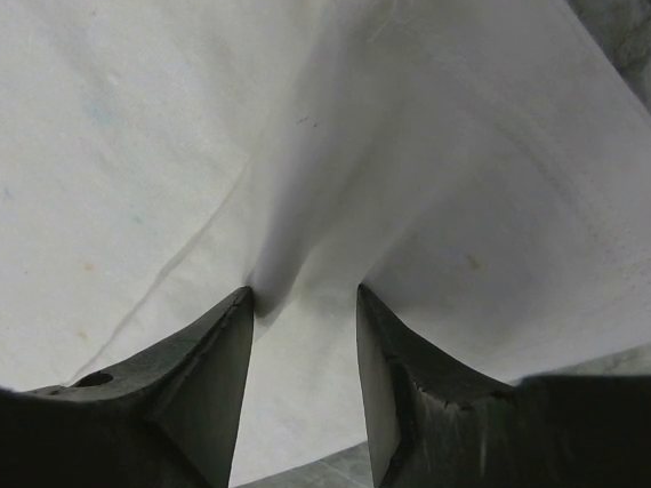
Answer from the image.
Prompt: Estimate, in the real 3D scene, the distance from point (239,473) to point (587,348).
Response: About 0.198 m.

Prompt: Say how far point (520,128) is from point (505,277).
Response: About 0.046 m.

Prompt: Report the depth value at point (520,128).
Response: About 0.105 m.

